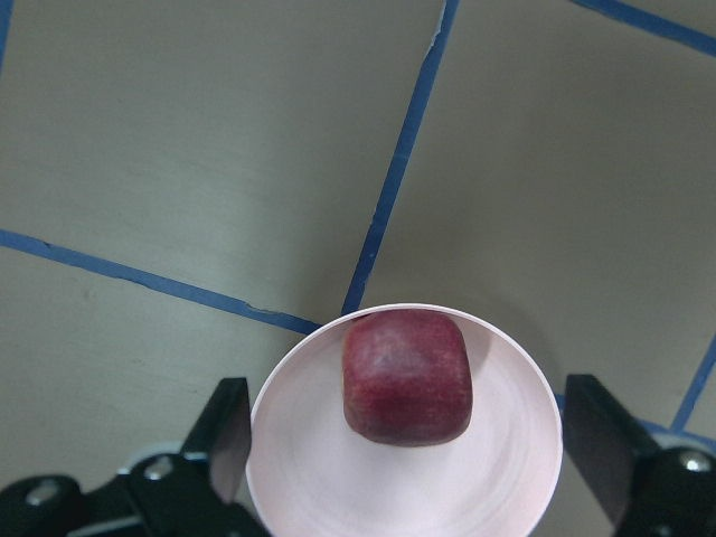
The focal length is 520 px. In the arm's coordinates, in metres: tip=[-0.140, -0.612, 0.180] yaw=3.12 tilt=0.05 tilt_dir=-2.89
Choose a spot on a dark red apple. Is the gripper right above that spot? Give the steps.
Dark red apple: pixel (406, 366)
Going straight down, the gripper lands at: (377, 275)
Gap right in the image ~ 0.011 m
Gap up in the image ~ -0.031 m
Image right, in the arm's axes = (cos(yaw), sin(yaw)) = (cos(3.12), sin(3.12)) = (-1.000, 0.022)
Image up, in the arm's axes = (-sin(yaw), cos(yaw)) = (-0.022, -1.000)
Move = gap right * image right + gap up * image up = 0.011 * (-1.000, 0.022) + (-0.031) * (-0.022, -1.000) = (-0.010, 0.031) m
Target = tip + move = (-0.140, -0.612) + (-0.010, 0.031) = (-0.150, -0.581) m
Distance to move = sqrt((-0.010)**2 + 0.031**2) = 0.033 m
Lined up (within 0.02 m)? 0.033 >= 0.02, so no
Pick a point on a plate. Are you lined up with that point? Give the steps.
Plate: pixel (321, 481)
Going straight down, the gripper lands at: (377, 275)
Gap right in the image ~ -0.040 m
Gap up in the image ~ -0.140 m
Image right, in the arm's axes = (cos(yaw), sin(yaw)) = (cos(3.12), sin(3.12)) = (-1.000, 0.022)
Image up, in the arm's axes = (-sin(yaw), cos(yaw)) = (-0.022, -1.000)
Move = gap right * image right + gap up * image up = -0.040 * (-1.000, 0.022) + (-0.140) * (-0.022, -1.000) = (0.043, 0.139) m
Target = tip + move = (-0.140, -0.612) + (0.043, 0.139) = (-0.097, -0.473) m
Distance to move = sqrt(0.043**2 + 0.139**2) = 0.145 m
Lined up (within 0.02 m)? 0.145 >= 0.02, so no
